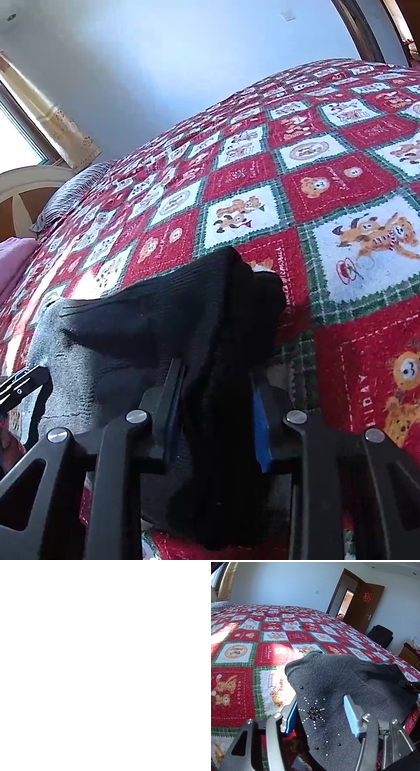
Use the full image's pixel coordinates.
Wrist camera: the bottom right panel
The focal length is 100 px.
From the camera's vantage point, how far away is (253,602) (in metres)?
1.46

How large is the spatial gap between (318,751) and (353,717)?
48 mm

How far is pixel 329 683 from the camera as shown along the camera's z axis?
123 mm

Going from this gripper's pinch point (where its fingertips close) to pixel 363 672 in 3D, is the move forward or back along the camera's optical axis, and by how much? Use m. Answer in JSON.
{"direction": "forward", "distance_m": 0.026}

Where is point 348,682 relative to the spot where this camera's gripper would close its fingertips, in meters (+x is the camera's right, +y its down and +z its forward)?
(0.040, -0.019, 0.006)

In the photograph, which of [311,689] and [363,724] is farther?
[311,689]

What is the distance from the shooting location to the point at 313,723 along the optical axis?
0.09 metres

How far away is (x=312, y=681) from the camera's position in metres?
0.12

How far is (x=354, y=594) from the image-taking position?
2.29 m

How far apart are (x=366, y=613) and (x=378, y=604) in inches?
18.03

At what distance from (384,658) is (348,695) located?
1.374 feet

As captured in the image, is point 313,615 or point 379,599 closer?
point 313,615

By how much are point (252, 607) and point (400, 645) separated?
256.5 centimetres

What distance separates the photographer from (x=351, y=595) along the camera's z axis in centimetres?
362.6

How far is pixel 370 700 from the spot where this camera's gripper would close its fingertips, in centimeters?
7.7

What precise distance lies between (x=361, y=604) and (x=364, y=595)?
0.32 metres

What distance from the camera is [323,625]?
0.50 meters

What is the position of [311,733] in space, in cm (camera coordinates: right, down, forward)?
(-0.5, 6.6, 8.1)

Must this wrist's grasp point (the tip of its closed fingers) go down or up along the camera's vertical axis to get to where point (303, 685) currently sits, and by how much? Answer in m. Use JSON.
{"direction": "up", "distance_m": 0.020}

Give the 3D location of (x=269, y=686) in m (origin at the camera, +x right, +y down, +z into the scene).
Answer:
(-0.064, 0.026, 0.123)

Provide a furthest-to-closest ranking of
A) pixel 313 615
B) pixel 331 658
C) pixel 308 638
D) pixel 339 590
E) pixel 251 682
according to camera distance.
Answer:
1. pixel 339 590
2. pixel 313 615
3. pixel 308 638
4. pixel 331 658
5. pixel 251 682

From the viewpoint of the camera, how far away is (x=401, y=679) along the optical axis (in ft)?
0.58

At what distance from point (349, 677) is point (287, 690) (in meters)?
0.09

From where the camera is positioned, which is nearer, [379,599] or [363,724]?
[363,724]

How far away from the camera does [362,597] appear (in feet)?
6.86

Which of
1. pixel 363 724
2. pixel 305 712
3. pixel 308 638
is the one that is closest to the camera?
pixel 363 724

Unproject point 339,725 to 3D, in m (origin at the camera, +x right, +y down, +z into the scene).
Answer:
(0.026, 0.066, 0.093)
